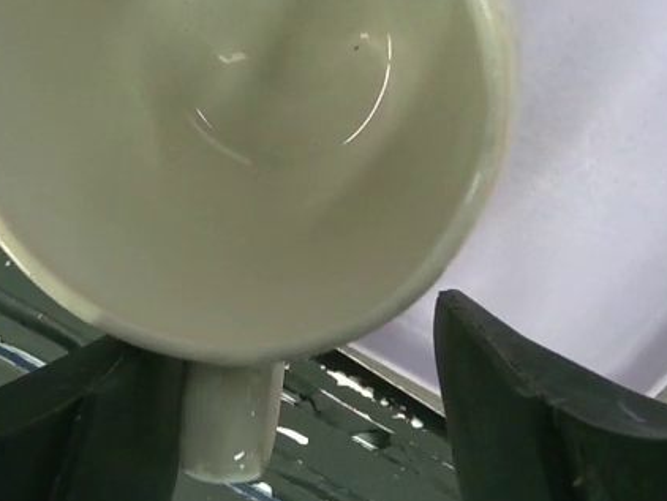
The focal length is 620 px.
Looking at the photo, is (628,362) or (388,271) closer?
(388,271)

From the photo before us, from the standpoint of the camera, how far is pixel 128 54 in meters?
0.120

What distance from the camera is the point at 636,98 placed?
163mm

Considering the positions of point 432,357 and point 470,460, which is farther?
point 432,357

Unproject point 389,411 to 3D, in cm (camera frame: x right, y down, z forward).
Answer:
(1.9, 5.4, 21.1)

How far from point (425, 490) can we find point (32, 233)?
174 mm

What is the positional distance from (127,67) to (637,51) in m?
0.126

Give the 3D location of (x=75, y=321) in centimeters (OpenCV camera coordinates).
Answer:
(-8.5, 2.3, 20.2)

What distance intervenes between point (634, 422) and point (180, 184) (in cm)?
9.0

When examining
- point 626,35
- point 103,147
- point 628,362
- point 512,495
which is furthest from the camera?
point 628,362

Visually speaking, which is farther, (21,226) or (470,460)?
(470,460)

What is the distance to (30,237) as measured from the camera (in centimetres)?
9.7

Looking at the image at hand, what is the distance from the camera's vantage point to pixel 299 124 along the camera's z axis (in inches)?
5.40

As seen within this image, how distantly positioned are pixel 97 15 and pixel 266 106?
0.040 metres

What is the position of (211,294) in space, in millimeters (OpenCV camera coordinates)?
(-21, 7, 106)

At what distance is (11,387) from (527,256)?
0.466 ft

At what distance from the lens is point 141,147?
12.2 centimetres

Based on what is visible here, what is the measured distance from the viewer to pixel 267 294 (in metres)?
0.106

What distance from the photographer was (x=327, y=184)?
12.8cm

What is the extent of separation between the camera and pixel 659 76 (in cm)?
16.1

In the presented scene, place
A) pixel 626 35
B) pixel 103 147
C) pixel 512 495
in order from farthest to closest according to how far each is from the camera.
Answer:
pixel 626 35
pixel 103 147
pixel 512 495

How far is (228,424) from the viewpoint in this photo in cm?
11.9

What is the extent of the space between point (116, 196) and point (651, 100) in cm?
13.8
